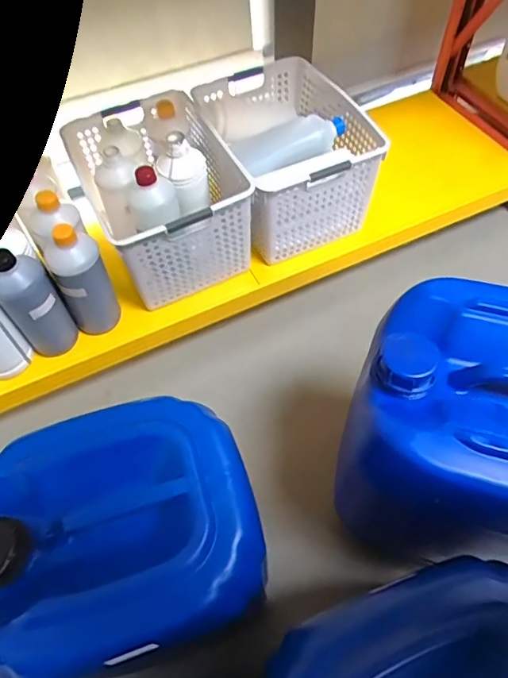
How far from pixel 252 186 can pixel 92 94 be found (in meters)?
0.575

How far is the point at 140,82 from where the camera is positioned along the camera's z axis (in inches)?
43.62

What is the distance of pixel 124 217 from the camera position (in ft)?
2.841

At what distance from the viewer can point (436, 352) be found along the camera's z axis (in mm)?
540

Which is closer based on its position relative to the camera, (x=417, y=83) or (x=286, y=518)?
(x=286, y=518)

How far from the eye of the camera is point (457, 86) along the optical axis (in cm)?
130.9

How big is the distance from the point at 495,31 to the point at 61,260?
4.670ft

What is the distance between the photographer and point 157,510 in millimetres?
498

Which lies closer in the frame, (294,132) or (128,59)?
(294,132)

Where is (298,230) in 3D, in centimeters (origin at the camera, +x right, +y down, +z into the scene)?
(8.5, -20.6, 92.0)

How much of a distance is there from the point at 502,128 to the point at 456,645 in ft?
4.035

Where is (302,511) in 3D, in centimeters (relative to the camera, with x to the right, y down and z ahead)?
(8.5, 30.0, 83.8)

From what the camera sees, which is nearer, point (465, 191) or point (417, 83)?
point (465, 191)

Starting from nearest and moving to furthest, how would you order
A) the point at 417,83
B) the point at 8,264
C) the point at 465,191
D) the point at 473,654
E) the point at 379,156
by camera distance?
the point at 473,654 < the point at 8,264 < the point at 379,156 < the point at 465,191 < the point at 417,83

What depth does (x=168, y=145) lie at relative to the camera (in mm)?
845

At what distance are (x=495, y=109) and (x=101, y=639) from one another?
143.8 cm

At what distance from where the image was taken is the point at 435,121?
4.089 ft

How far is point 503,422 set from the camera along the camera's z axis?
507mm

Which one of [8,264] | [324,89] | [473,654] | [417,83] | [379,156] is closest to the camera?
[473,654]

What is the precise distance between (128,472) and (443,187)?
1.256 meters

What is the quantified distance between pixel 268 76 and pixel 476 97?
0.651 metres

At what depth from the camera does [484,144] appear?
1.223 meters

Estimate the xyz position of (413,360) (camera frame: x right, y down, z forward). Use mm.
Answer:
(174, 24, 529)
